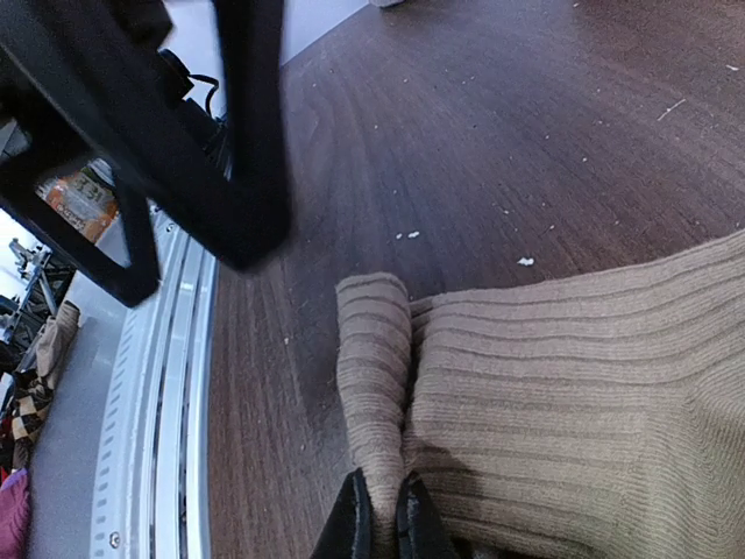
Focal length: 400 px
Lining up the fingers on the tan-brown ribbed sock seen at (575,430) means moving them 46 millimeters right and 19 millimeters up.
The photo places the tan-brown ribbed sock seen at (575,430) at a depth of 83 millimeters.
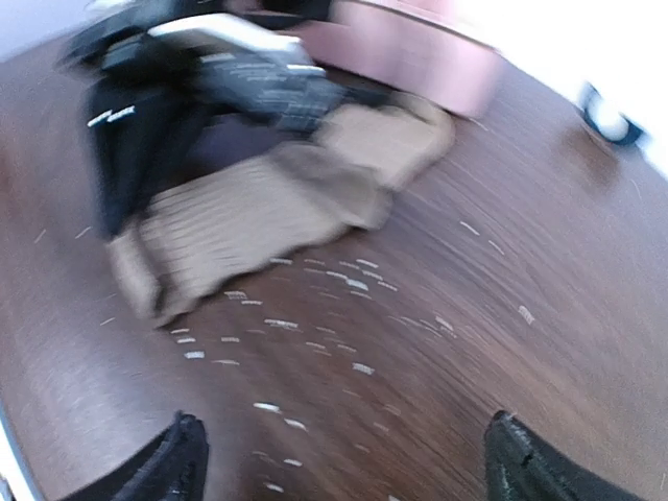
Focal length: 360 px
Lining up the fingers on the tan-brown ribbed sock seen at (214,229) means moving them 71 millimeters left and 21 millimeters up.
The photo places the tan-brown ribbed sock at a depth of 188 millimeters.
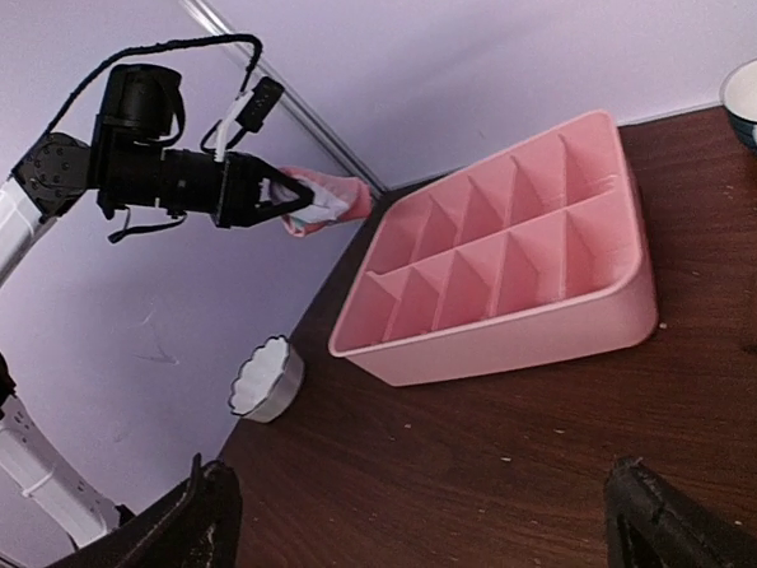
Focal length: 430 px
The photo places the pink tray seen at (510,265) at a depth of 388 millimeters.
